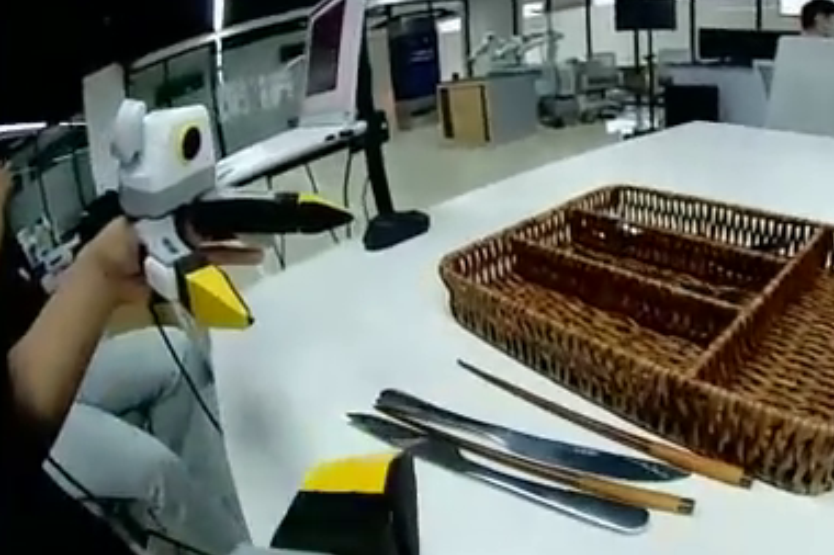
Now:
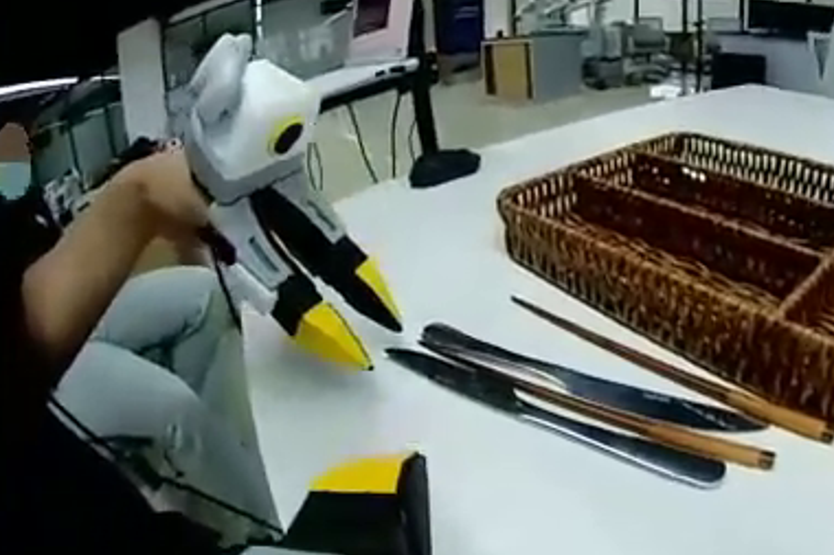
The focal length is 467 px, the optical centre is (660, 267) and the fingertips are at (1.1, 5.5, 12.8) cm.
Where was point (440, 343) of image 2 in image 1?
[393, 407]
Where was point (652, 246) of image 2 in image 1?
[587, 304]
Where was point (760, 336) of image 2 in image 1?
[674, 394]
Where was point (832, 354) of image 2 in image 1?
[739, 409]
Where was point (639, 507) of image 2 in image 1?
[574, 552]
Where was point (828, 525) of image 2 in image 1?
out of view
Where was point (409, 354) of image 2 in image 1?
[366, 418]
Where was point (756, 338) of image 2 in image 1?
[670, 396]
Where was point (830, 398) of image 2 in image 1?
[744, 446]
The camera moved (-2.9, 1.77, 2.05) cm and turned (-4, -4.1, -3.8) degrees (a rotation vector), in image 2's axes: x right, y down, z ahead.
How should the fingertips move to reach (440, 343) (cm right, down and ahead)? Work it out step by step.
Same point in image 1: (393, 407)
Lens distortion: too large to triangulate
Estimated depth ≈ 28.1 cm
Right of the camera ≈ -14.6 cm
Down from the camera ≈ 5.0 cm
Offset = (right, down, depth) − fingertips = (-14.6, 5.0, 28.1) − (1.1, 5.5, 12.8) = (-15.7, -0.5, 15.3) cm
Between the fingers? no
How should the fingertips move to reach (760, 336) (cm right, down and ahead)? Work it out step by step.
Same point in image 1: (674, 394)
Lens distortion: small
Without the rotation = (674, 394) rotated by (4, 4.1, 3.8) degrees = (700, 362)
Parallax in x = 700 − 760 = -60 px
Pixels from centre = 700 − 660 = 40 px
Depth = (focal length × move right − pixels from centre × move ahead) / parallax = (467 × (-2.9) − 40 × 2.05) / (-60) = (-1354.3 − 82) / (-60) = -1436.3 / (-60) = 23.9 cm
Right of the camera = (x − centre x) × depth / focal length = (760 − 660) × 23.9 / 467 = 5.1 cm
Down from the camera = (y − centre y) × depth / focal length = (336 − 267) × 23.9 / 467 = 3.5 cm
Offset = (right, down, depth) − fingertips = (5.1, 3.5, 23.9) − (1.1, 5.5, 12.8) = (4.0, -2.0, 11.1) cm
Between the fingers? no
